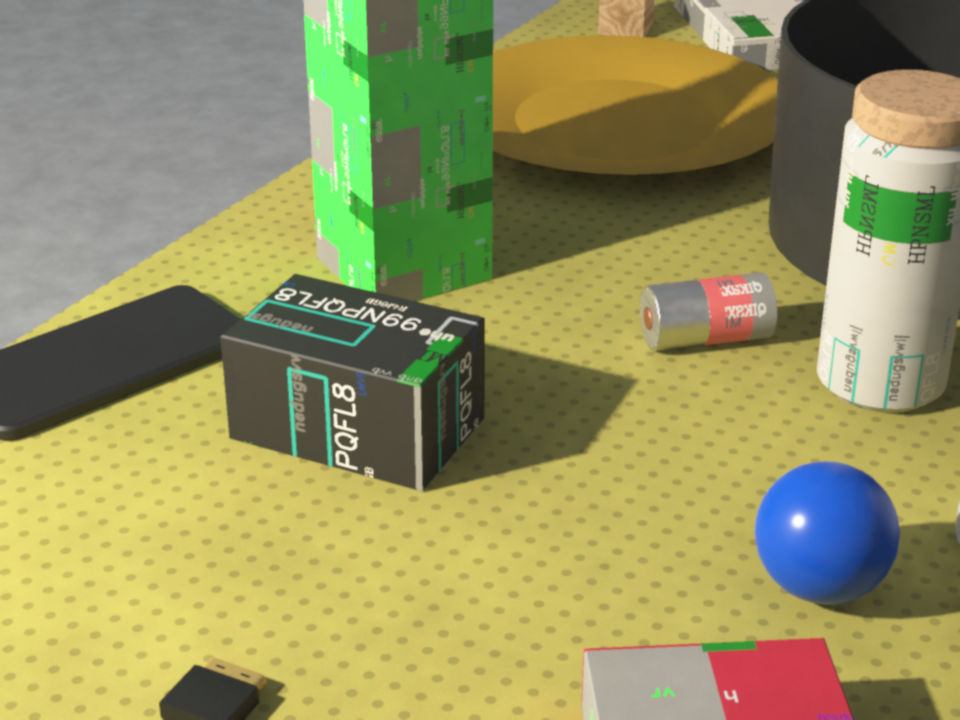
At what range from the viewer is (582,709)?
0.650m

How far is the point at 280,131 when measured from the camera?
2.950 metres

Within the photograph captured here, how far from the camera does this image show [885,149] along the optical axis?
0.760 metres

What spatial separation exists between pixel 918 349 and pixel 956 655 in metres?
0.173

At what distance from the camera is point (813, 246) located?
93.0 cm

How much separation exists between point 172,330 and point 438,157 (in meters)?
0.159

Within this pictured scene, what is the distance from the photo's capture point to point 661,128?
109.9cm

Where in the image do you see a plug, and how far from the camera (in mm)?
(213, 693), 647 mm

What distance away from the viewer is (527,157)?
1.034m

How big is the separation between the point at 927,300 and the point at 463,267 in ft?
0.821

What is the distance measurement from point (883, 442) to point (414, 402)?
22.2 centimetres

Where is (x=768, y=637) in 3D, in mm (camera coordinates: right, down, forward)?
(113, 109, 688)

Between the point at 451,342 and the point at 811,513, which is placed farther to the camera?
the point at 451,342

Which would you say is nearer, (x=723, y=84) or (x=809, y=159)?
(x=809, y=159)

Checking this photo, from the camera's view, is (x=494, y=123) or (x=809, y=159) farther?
(x=494, y=123)

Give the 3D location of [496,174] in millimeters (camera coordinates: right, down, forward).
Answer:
(10, -111, 1051)

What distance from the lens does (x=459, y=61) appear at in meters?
0.863

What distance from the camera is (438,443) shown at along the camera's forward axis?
77.5 centimetres

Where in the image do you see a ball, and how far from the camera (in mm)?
(827,532), 672 mm
